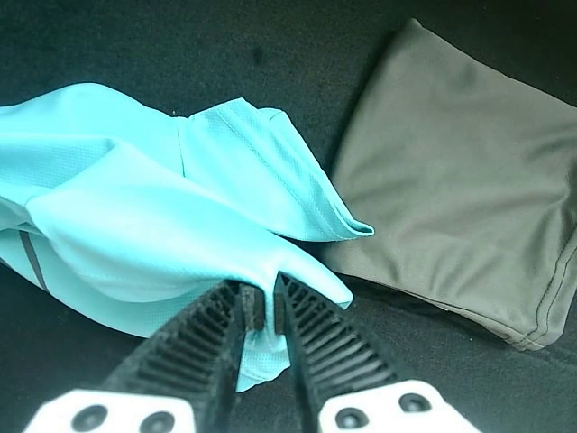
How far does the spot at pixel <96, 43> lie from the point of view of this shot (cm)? roughly 23.9 cm
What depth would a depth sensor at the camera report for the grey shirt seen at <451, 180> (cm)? roughly 26.8 cm
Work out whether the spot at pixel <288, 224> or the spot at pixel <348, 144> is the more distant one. the spot at pixel <348, 144>
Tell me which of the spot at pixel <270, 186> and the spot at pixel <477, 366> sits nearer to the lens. the spot at pixel <270, 186>
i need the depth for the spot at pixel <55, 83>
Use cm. roughly 23.6 cm
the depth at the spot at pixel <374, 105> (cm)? roughly 26.2 cm
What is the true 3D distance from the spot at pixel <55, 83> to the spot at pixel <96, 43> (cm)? roughly 3.3 cm
